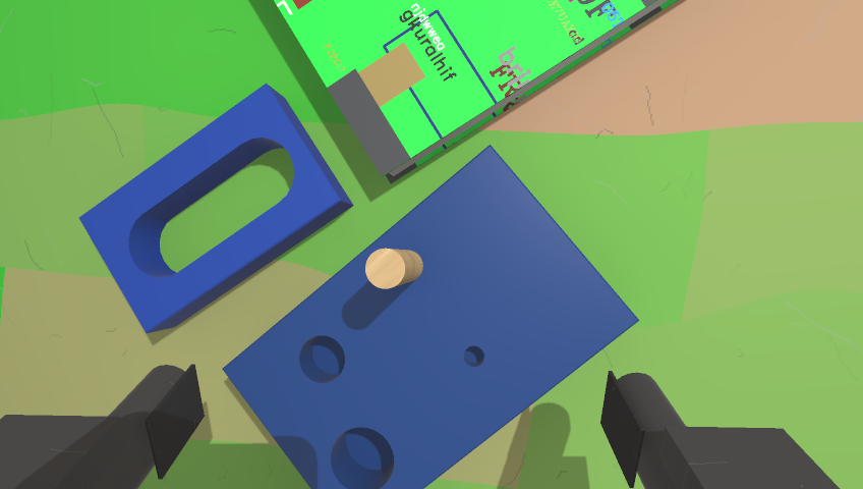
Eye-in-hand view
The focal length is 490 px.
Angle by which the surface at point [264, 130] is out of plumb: 90°
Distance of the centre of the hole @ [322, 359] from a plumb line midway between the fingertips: 2.7 cm
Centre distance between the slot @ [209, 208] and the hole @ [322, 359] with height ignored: 5.8 cm
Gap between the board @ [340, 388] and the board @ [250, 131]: 1.7 cm
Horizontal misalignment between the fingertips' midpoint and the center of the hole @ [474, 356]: 1.7 cm
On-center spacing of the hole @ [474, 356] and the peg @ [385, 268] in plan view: 3.1 cm
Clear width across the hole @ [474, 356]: 0.6 cm
